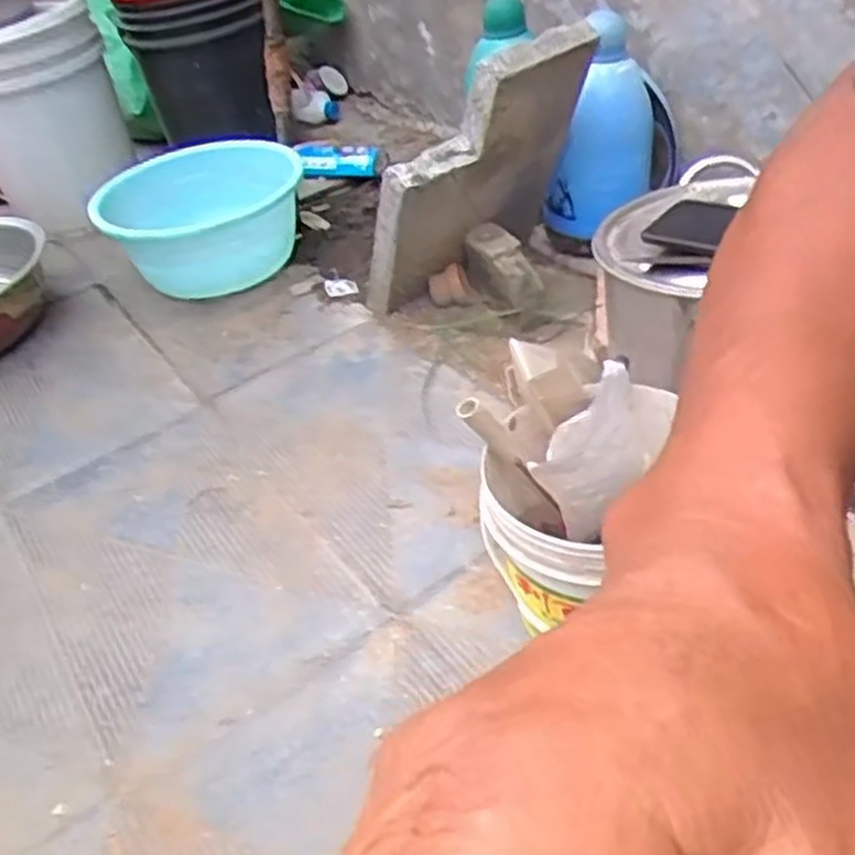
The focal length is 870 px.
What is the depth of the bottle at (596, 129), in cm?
133.8
